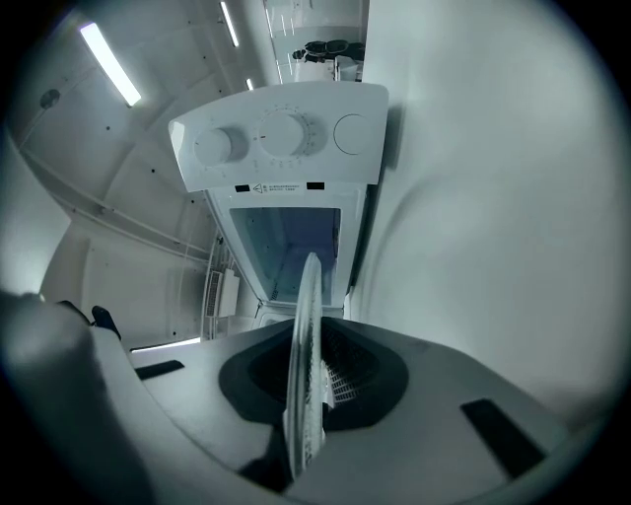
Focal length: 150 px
(1) depth of the control panel located at (281, 133)
Solution: ~0.102 metres.
(2) Who's farther from the camera here, the point at (442, 284) or the point at (212, 256)?
Solution: The point at (212, 256).
(3) Straight-line distance, the control panel located at (281, 133) to the point at (360, 218)?
Solution: ~0.146 metres.
